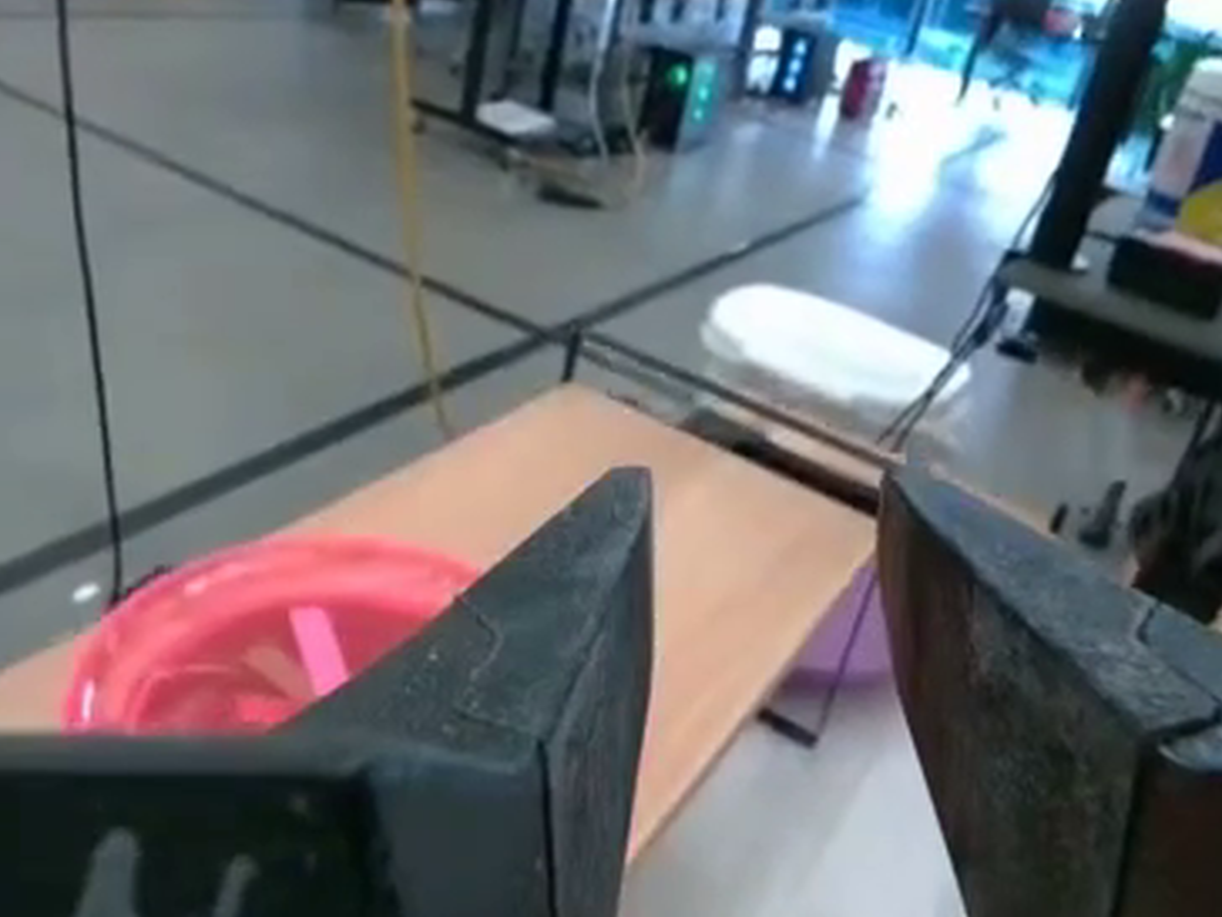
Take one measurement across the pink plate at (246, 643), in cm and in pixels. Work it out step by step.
Actual span: about 14.6 cm
Opposite edges: (61, 699), (472, 562)
Span in the image = sqrt((472 - 61)^2 + (699 - 562)^2) = 433 px
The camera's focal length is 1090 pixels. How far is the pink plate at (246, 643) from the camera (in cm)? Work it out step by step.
Depth = focal length * actual span / span in the image = 1090 * 14.6 / 433 = 36.8 cm
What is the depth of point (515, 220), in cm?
382.2
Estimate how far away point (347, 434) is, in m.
2.36
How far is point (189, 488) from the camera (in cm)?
206.3
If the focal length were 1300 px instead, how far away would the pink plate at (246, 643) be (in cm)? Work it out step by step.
Depth = focal length * actual span / span in the image = 1300 * 14.6 / 433 = 43.8 cm
